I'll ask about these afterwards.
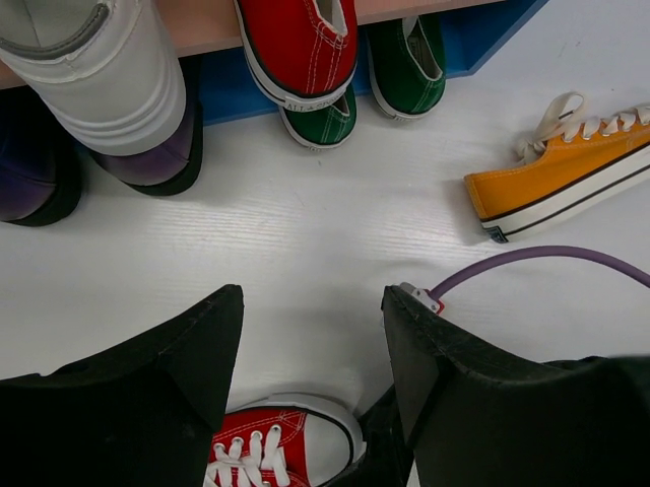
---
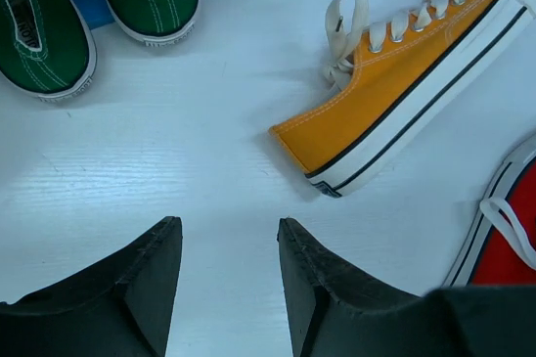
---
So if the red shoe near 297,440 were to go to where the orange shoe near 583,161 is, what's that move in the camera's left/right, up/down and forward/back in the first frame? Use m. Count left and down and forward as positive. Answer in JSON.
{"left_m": -0.252, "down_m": -0.240, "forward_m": 0.012}
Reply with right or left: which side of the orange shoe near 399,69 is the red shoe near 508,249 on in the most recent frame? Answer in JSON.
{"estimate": "right"}
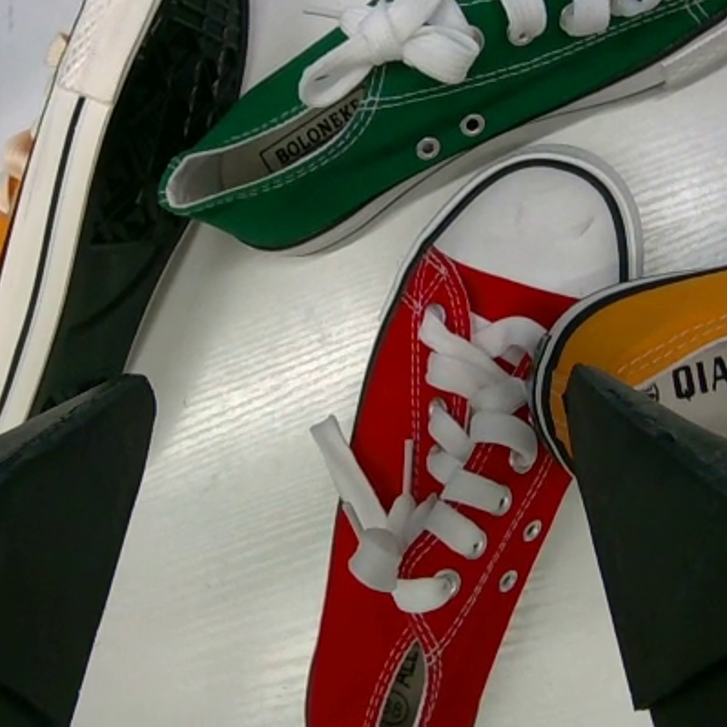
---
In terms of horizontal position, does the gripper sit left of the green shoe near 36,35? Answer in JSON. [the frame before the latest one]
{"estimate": false}
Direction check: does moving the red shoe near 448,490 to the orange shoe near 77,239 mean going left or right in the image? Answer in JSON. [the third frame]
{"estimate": "left"}
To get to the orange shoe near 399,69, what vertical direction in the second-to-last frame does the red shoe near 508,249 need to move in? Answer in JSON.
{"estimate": "up"}
